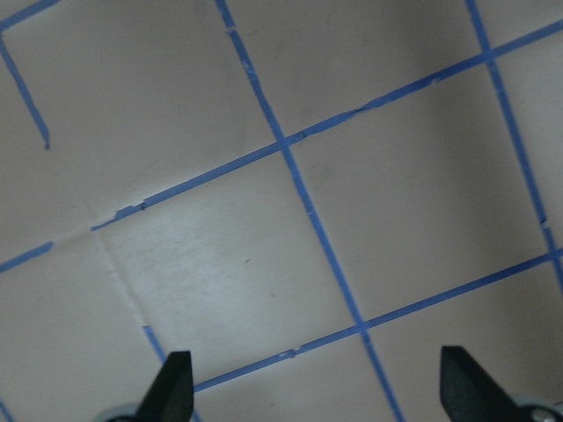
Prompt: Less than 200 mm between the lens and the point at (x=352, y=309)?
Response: No.

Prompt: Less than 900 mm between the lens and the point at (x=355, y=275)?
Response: Yes.

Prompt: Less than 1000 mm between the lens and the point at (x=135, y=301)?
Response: Yes.

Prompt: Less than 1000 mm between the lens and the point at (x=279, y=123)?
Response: Yes.

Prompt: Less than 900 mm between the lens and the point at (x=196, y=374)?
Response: Yes.

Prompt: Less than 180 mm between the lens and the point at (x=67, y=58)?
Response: No.

